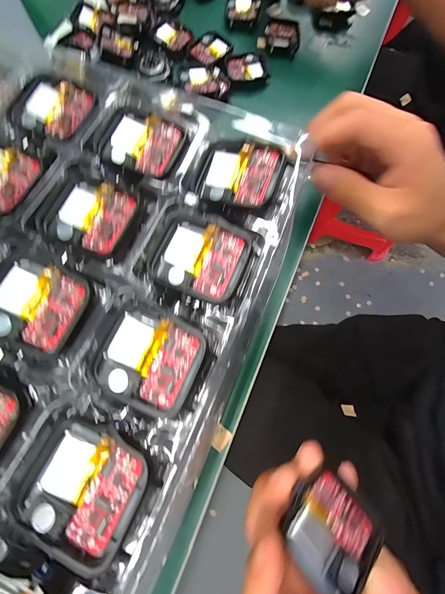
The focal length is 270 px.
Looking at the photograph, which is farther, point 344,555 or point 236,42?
point 236,42

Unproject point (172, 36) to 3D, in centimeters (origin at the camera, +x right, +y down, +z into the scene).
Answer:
(-5.3, -27.7, 28.7)

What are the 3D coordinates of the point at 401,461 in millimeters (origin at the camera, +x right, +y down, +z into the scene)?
(193, 178, 292)

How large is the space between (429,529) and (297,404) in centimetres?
15.8

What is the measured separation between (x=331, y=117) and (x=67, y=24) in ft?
1.01

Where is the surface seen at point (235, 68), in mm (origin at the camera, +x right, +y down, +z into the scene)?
(13, -238, 282)

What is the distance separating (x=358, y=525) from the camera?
12.3 cm

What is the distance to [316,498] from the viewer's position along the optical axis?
12.5cm

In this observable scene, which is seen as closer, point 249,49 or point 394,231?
point 394,231

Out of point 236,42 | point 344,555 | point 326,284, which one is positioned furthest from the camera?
point 326,284

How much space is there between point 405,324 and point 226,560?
3.833 ft

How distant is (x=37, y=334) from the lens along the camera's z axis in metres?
0.11

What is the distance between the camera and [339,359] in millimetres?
347

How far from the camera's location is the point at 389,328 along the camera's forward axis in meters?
0.36

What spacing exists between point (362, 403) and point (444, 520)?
11.6 centimetres

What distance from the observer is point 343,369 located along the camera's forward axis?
34.3 centimetres

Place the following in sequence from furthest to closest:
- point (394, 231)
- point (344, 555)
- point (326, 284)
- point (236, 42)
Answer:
point (326, 284) → point (236, 42) → point (394, 231) → point (344, 555)

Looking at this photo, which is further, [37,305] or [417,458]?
[417,458]

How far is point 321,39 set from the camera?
1.017 ft

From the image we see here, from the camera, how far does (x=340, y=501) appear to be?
0.418 ft

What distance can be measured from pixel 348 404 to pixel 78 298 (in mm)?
353

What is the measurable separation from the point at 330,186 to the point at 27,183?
0.19m

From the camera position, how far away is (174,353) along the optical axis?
112 millimetres
